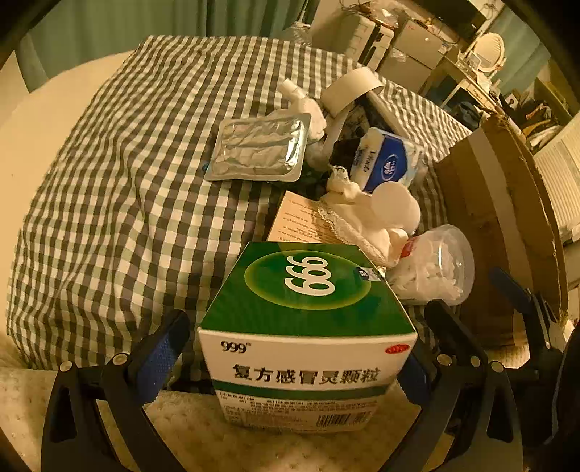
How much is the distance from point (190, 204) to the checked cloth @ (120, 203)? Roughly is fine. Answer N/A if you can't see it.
7 centimetres.
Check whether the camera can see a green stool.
Nope.
